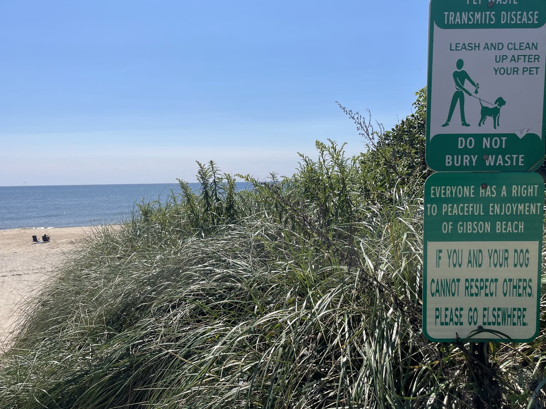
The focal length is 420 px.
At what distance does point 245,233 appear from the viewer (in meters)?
5.03

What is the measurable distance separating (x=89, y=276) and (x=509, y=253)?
5.41m

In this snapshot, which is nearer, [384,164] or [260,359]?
[260,359]

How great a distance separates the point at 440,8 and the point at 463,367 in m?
2.06

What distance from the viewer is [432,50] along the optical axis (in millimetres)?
2276

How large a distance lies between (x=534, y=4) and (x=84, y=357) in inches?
171

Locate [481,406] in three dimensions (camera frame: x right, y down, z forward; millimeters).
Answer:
(1113, 1078, 2231)

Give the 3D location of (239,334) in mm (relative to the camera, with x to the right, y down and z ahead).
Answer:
(-259, 998, 3192)

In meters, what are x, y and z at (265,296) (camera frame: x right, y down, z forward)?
(-0.07, 0.78, 3.56)

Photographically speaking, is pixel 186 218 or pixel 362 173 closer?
pixel 362 173

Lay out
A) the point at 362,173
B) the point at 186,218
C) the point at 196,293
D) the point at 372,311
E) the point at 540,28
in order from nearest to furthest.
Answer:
the point at 540,28
the point at 372,311
the point at 196,293
the point at 362,173
the point at 186,218

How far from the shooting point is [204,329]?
3486mm

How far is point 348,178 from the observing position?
5.32 metres

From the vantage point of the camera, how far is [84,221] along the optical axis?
37521mm

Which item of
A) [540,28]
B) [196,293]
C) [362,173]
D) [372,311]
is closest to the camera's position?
[540,28]

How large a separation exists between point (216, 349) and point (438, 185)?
197 centimetres

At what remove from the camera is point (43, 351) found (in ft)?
13.8

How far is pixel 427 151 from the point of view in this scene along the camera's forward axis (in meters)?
2.34

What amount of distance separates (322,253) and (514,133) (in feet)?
6.44

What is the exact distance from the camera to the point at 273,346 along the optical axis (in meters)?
2.85

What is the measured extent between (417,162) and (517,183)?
2.26 metres

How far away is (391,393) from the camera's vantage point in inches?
90.1

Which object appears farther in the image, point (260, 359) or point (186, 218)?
point (186, 218)
